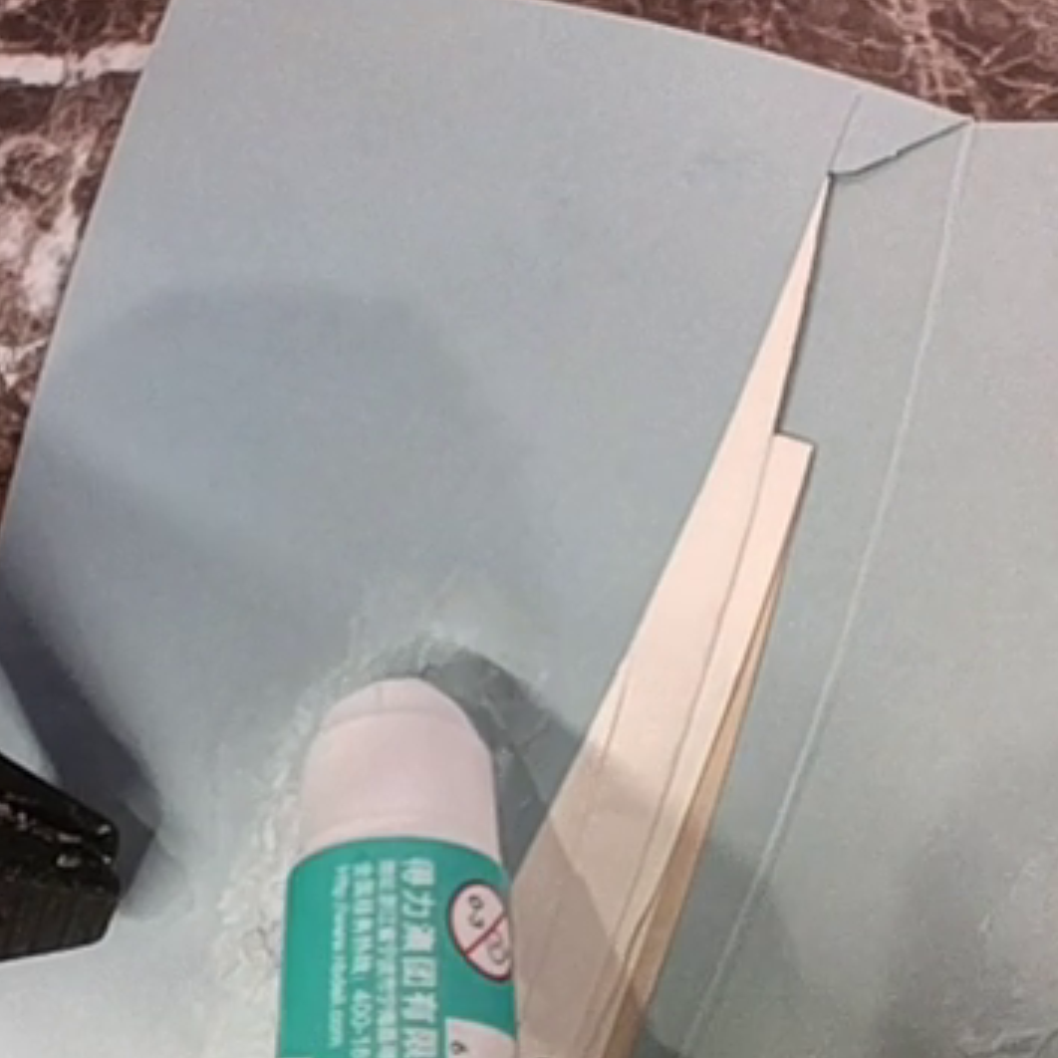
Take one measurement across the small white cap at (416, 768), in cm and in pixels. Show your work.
Actual size ≈ 2.0 cm
Endpoints: (306, 767), (491, 770)
Size in pixels = √((491 − 306)² + (770 − 767)²) = 185 px
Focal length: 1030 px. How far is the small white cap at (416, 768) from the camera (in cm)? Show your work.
Distance from the camera = focal length × actual size ÷ size in pixels = 1030 × 2.0 ÷ 185 = 11.1 cm
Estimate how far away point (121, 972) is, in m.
0.131
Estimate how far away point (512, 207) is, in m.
0.119
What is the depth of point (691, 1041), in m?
0.112
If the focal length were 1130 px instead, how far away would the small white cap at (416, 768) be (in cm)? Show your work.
Distance from the camera = focal length × actual size ÷ size in pixels = 1130 × 2.0 ÷ 185 = 12.2 cm
